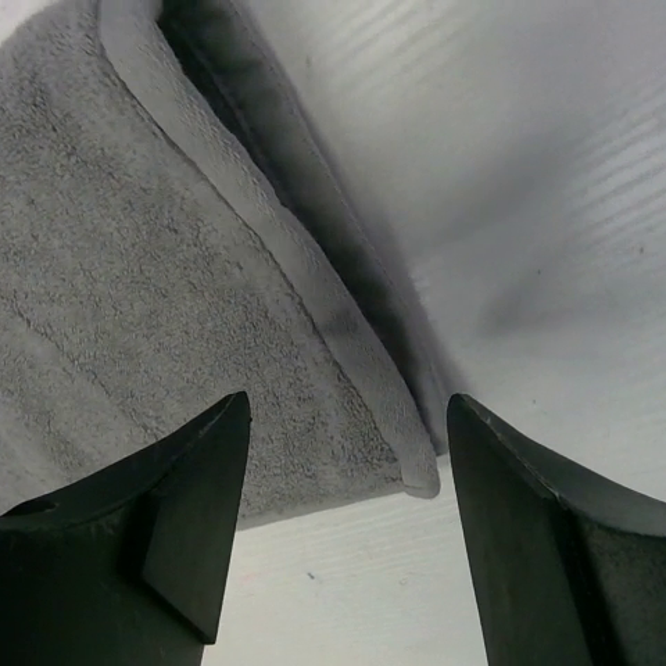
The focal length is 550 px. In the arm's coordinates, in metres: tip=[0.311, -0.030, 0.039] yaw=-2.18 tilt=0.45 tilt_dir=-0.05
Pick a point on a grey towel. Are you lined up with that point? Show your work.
Grey towel: pixel (106, 271)
Spot straight below the gripper: (371, 356)
Offset right in the image ~ -0.094 m
Offset up in the image ~ 0.019 m
Image right, in the arm's axes = (cos(yaw), sin(yaw)) = (cos(-2.18), sin(-2.18)) = (-0.572, -0.820)
Image up, in the arm's axes = (-sin(yaw), cos(yaw)) = (0.820, -0.572)
Move = offset right * image right + offset up * image up = -0.094 * (-0.572, -0.820) + 0.019 * (0.820, -0.572) = (0.069, 0.066) m
New position = tip + move = (0.311, -0.030) + (0.069, 0.066) = (0.380, 0.036) m
Distance to move = sqrt(0.069**2 + 0.066**2) = 0.095 m
Lined up (within 0.02 m)? 0.095 >= 0.02, so no
